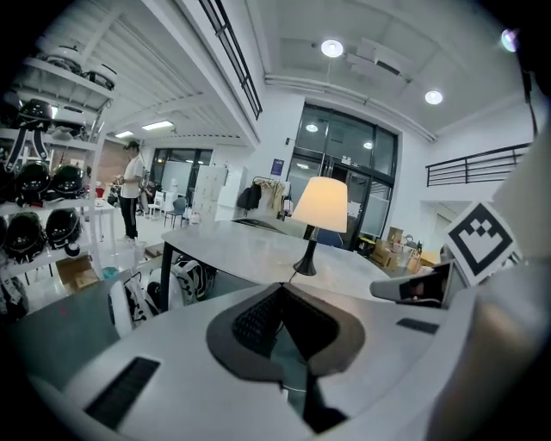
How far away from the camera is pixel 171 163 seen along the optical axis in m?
3.987

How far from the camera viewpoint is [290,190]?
339.9 cm

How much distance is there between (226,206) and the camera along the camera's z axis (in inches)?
128.05

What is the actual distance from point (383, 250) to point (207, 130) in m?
6.184

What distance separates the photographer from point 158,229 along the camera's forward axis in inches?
100.00

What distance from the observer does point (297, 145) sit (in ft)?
11.928

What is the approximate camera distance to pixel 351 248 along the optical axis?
3750 mm

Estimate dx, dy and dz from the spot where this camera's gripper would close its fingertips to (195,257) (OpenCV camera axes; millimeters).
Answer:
(-307, 82, 309)

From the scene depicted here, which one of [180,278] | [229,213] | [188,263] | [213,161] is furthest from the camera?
[213,161]

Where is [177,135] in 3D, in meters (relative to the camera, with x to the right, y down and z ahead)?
(-3.623, -3.044, 3.531)

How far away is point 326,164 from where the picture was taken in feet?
11.795

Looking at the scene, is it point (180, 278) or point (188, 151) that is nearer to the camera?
point (180, 278)

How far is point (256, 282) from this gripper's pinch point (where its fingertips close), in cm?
30.9

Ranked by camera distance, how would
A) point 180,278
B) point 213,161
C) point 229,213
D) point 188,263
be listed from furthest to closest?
point 213,161 > point 229,213 > point 188,263 > point 180,278

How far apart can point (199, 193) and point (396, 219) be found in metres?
6.046

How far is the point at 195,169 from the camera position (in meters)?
3.970

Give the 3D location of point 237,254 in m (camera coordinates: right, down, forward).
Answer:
(-0.173, 0.146, 0.526)

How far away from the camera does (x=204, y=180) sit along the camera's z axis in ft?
11.024

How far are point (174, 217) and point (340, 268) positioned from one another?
4.244 m

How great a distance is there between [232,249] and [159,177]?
233.29 inches

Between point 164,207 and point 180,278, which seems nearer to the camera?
point 180,278

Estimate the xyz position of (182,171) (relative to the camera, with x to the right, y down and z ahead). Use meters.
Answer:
(-3.455, -1.746, 3.967)

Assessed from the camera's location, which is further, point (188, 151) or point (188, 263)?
point (188, 151)

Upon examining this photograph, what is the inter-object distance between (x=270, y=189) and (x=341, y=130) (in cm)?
308.5

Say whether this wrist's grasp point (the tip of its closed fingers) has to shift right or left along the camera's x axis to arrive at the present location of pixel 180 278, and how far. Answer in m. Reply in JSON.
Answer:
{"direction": "left", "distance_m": 0.665}

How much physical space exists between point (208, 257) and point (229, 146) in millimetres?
4120

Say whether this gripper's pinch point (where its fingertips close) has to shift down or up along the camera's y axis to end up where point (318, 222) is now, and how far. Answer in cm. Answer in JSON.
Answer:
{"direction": "up", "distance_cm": 4.5}
